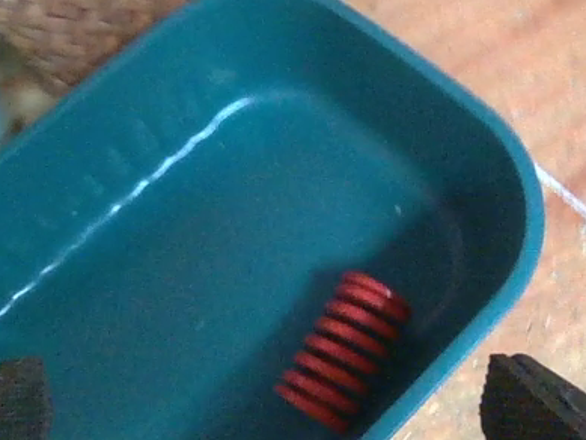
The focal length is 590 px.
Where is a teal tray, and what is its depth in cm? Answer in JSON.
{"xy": [160, 240], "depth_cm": 26.3}
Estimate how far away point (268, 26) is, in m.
0.249
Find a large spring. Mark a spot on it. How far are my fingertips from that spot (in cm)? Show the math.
Where the fingertips would meet: at (263, 382), depth: about 9.5 cm
Large spring: at (347, 348), depth: about 21.1 cm
Forward = object depth - fingertip depth = 21.1 - 9.5 = 11.6 cm
Right of the fingertips: about 3.1 cm
Down from the fingertips: about 2.8 cm
Distance = sqrt(forward^2 + right^2 + down^2) = sqrt(11.6^2 + 3.1^2 + 2.8^2) = 12.3 cm
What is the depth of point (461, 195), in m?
0.231
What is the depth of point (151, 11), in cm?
28.5
